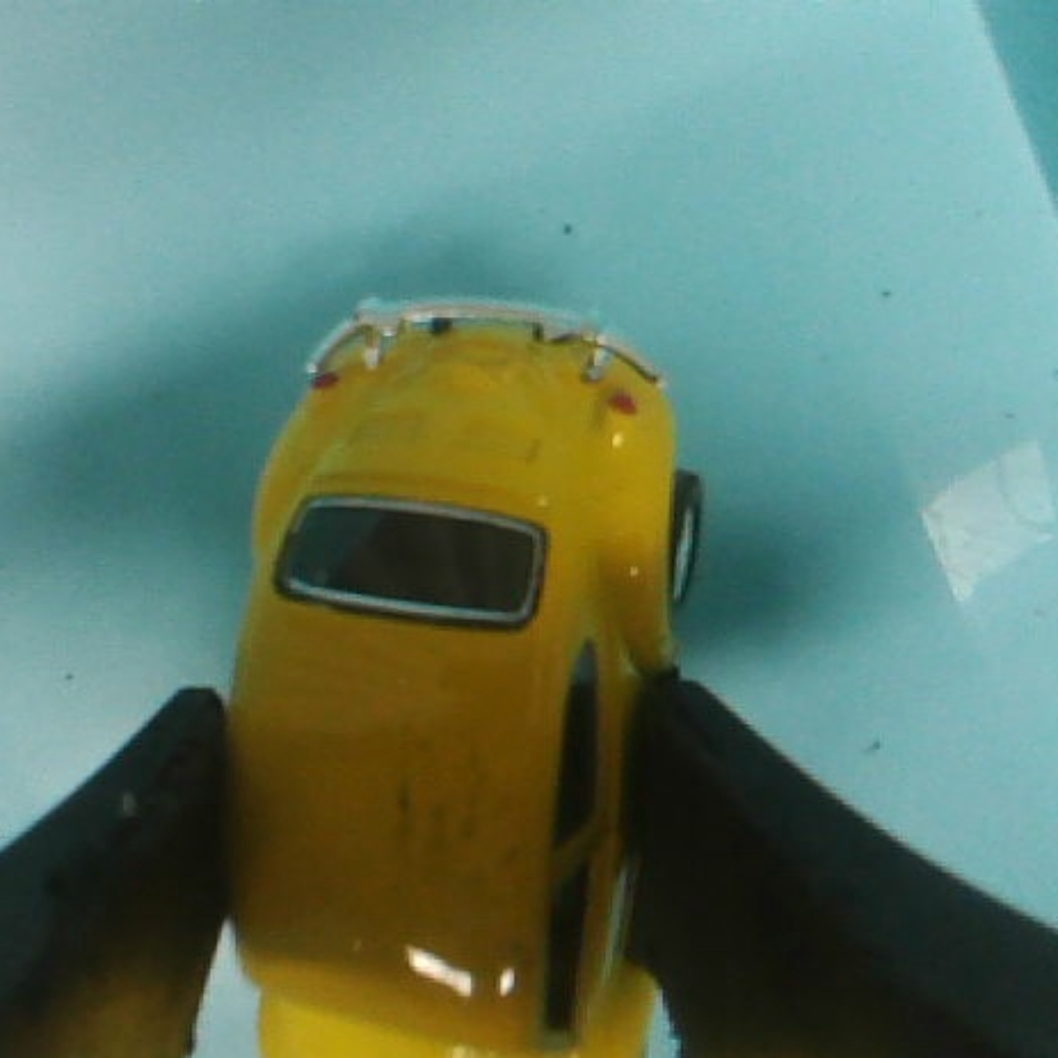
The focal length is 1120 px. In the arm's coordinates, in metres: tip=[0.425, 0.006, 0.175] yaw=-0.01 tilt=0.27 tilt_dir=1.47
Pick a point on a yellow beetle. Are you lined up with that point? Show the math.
Yellow beetle: at (476, 535)
Spot straight below the gripper: (431, 823)
Error right in the image ≈ 0.002 m
Error up in the image ≈ 0.031 m
Image right, in the arm's axes = (cos(yaw), sin(yaw)) = (cos(-0.01), sin(-0.01)) = (1.000, -0.010)
Image up, in the arm's axes = (-sin(yaw), cos(yaw)) = (0.010, 1.000)
Move = error right * image right + error up * image up = 0.002 * (1.000, -0.010) + 0.031 * (0.010, 1.000) = (0.002, 0.031) m
Target = tip + move = (0.425, 0.006) + (0.002, 0.031) = (0.427, 0.037) m
Distance to move = sqrt(0.002^2 + 0.031^2) = 0.031 m
Lined up (within 0.02 m)? 0.031 >= 0.02, so no
